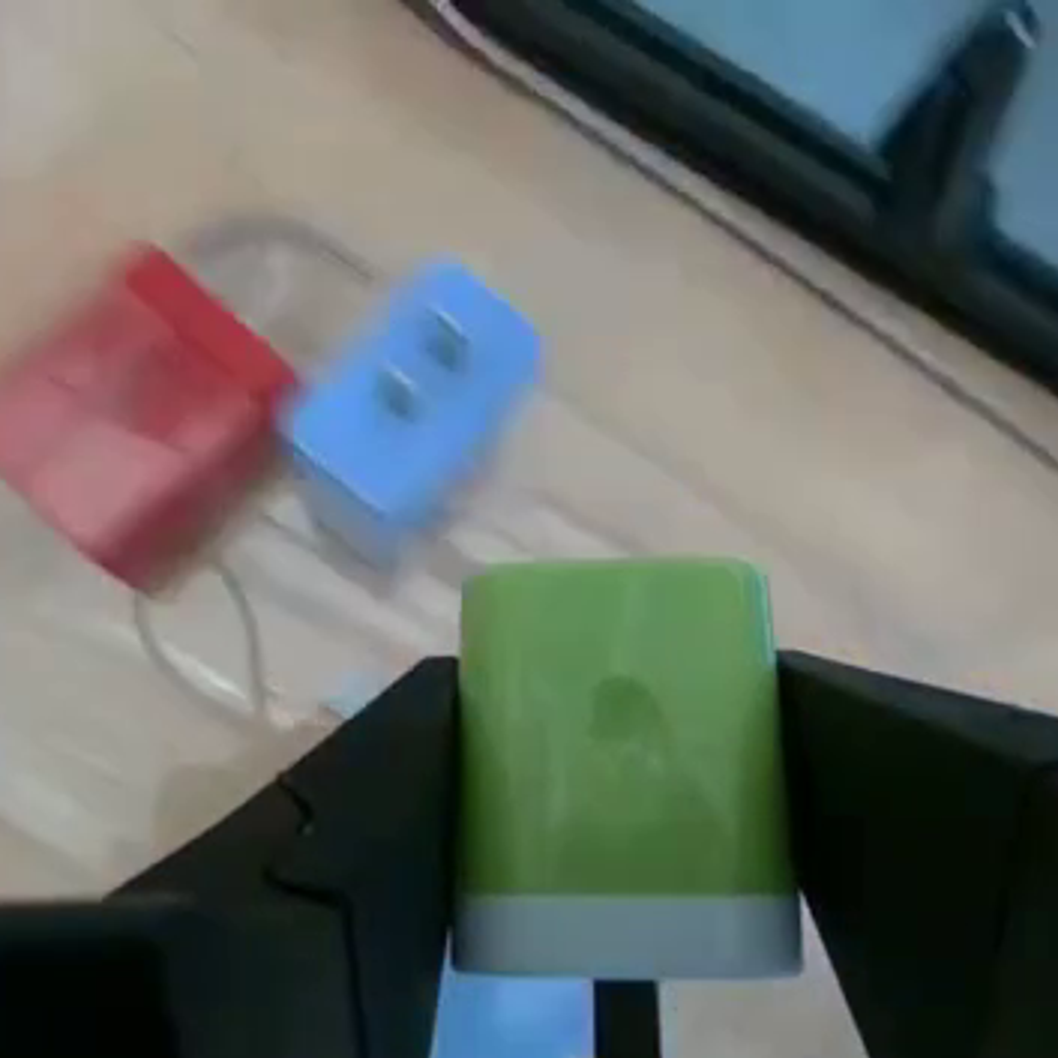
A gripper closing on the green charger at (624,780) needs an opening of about 3.0cm.
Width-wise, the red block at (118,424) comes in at 5.2cm.
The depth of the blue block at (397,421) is 17.3cm.
